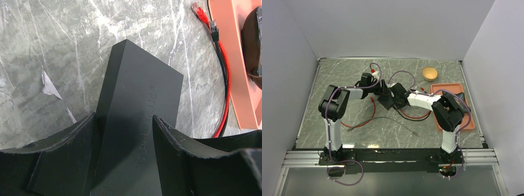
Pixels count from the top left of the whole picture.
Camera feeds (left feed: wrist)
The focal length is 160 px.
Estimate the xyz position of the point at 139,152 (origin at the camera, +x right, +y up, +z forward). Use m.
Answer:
(0.009, -0.054, 0.160)

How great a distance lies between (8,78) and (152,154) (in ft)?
0.480

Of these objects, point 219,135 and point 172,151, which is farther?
point 219,135

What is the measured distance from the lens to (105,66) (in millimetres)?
167

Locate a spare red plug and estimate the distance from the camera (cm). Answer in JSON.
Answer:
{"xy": [198, 9], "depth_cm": 27.2}

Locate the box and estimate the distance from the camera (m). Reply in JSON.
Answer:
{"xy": [139, 90], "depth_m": 0.160}

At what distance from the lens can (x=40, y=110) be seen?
0.425 ft

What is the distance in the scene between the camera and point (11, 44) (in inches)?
4.64

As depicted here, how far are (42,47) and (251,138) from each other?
192 mm

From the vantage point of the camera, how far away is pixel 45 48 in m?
0.132

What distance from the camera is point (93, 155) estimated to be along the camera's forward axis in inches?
5.34

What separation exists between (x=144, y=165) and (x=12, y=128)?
0.122 metres

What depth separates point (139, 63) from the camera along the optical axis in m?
0.160

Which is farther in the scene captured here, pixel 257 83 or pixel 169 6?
pixel 257 83

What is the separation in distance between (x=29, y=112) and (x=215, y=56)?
1.108 feet

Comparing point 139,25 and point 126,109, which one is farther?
point 139,25

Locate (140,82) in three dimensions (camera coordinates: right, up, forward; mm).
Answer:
(10, 16, 161)

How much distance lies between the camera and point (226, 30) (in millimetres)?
309

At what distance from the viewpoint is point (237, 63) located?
32.7cm
